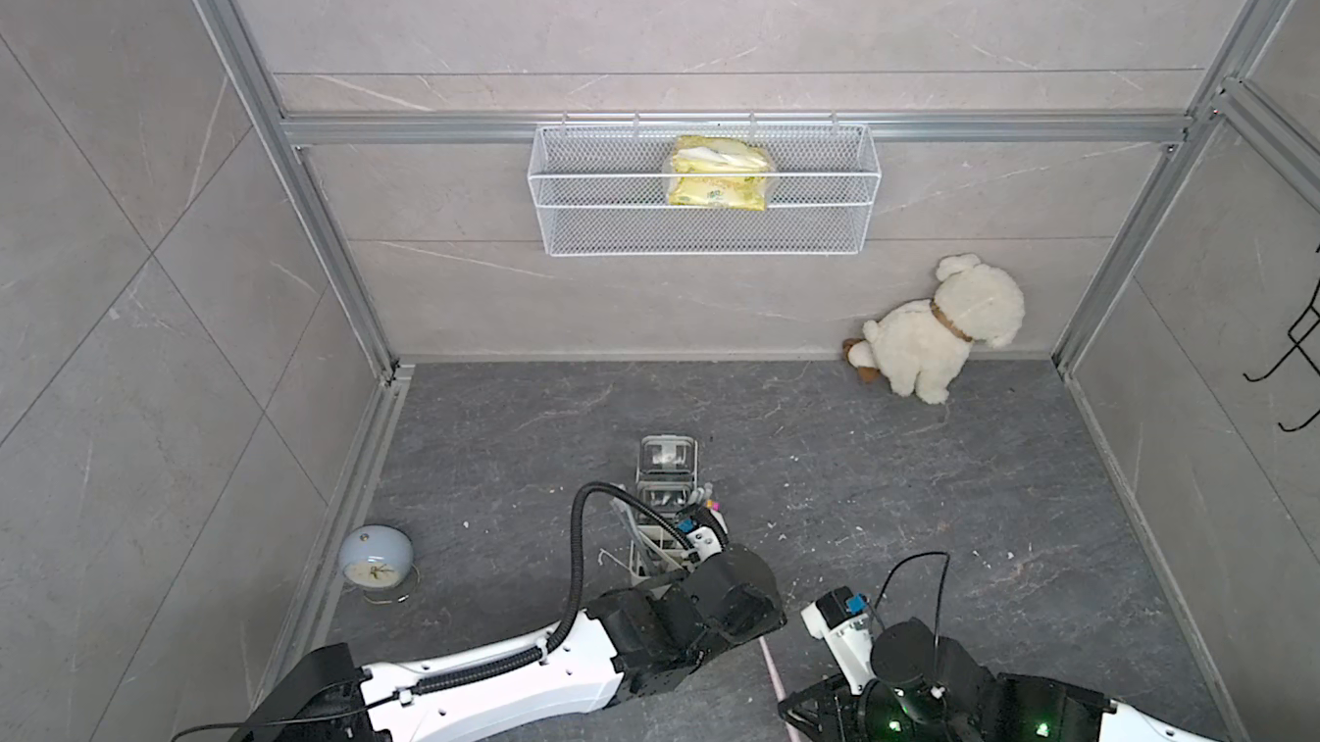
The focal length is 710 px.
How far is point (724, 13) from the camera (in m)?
0.838
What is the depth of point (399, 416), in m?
1.173
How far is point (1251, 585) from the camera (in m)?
0.896
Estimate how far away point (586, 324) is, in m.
1.226
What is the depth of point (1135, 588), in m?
0.969
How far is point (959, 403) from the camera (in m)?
1.172
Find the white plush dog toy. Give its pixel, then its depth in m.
(920, 348), 1.116 m
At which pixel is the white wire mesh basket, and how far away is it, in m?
(638, 189), 0.918 m
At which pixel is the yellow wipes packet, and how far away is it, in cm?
(708, 171), 89.5 cm
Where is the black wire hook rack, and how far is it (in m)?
(1313, 318), 0.775 m
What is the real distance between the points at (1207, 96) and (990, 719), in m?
0.833
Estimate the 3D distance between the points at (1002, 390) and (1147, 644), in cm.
44.2
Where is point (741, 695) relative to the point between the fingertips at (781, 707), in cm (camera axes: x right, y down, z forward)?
-2.9, 4.4, 14.6
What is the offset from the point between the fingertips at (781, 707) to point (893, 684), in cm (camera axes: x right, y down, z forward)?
6.6, -8.6, -17.1
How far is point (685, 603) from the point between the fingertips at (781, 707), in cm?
21.1
